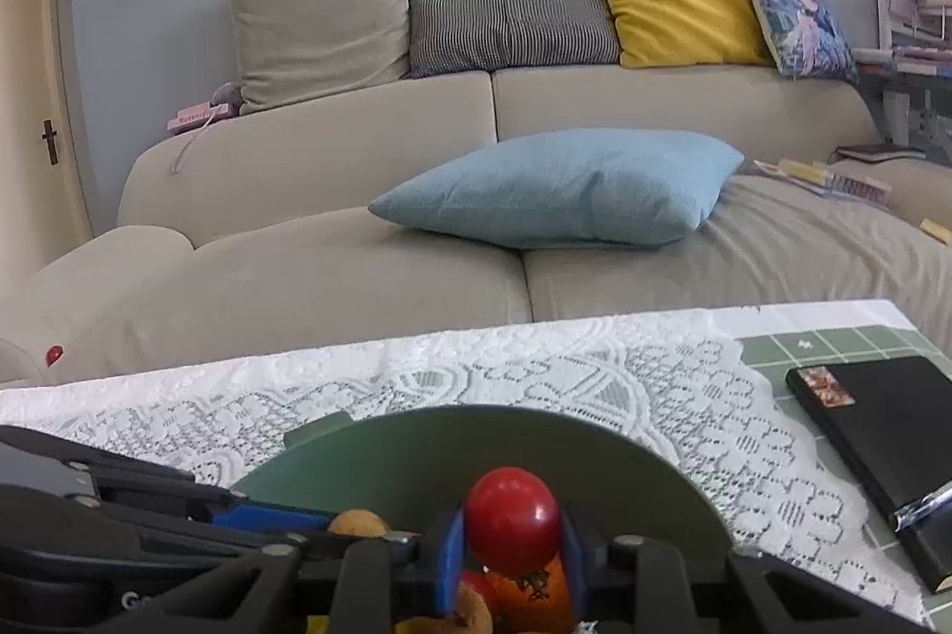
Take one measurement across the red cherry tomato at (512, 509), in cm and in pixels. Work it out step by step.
Physical size: about 2.9 cm
Opposite edges: (512, 468), (512, 576)
Size in pixels = 576 - 468 = 108 px
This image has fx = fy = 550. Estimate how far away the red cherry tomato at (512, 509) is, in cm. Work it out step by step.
Depth = focal length * physical size / size in pixels = 550 * 2.9 / 108 = 14.8 cm
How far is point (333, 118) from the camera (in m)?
1.07
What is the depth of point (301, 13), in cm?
99.1
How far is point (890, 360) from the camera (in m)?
0.36
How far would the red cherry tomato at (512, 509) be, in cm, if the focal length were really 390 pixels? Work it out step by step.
Depth = focal length * physical size / size in pixels = 390 * 2.9 / 108 = 10.5 cm
